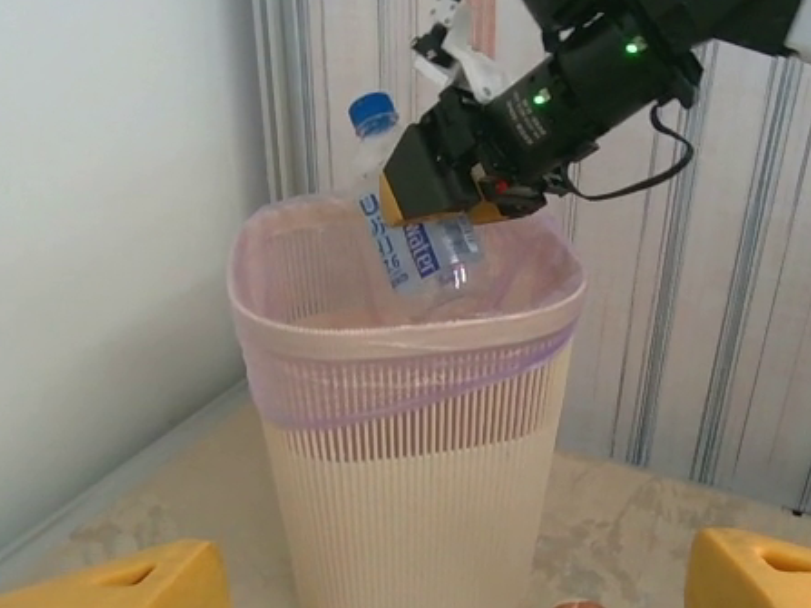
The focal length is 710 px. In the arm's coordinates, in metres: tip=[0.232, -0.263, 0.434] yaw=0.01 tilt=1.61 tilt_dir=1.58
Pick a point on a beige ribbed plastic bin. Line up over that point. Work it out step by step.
Beige ribbed plastic bin: at (416, 510)
Spot straight below the gripper: below the picture
Gap right in the picture ≈ -0.023 m
Gap up in the picture ≈ 0.324 m
Picture right, in the arm's axes = (cos(yaw), sin(yaw)) = (cos(0.01), sin(0.01)) = (1.000, 0.010)
Picture up, in the arm's axes = (-sin(yaw), cos(yaw)) = (-0.010, 1.000)
Move = gap right · picture right + gap up · picture up = -0.023 · (1.000, 0.010) + 0.324 · (-0.010, 1.000) = (-0.026, 0.324) m
Goal = tip + move = (0.232, -0.263) + (-0.026, 0.324) = (0.206, 0.061) m
Distance to move = √((-0.026)² + 0.324²) = 0.325 m
Already lined up (within 0.02 m)? 0.325 ≥ 0.02, so no
